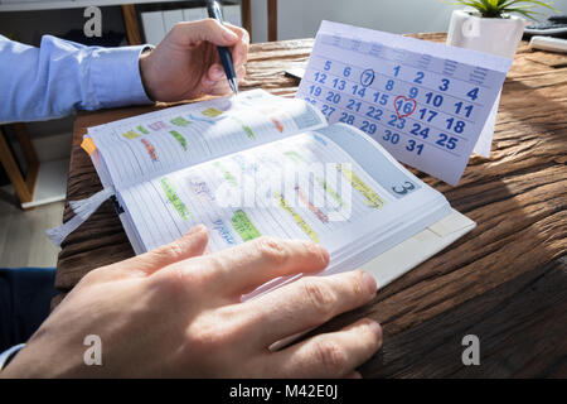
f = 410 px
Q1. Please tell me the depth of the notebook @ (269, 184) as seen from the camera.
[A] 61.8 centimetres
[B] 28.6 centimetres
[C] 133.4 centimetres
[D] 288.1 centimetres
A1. [B]

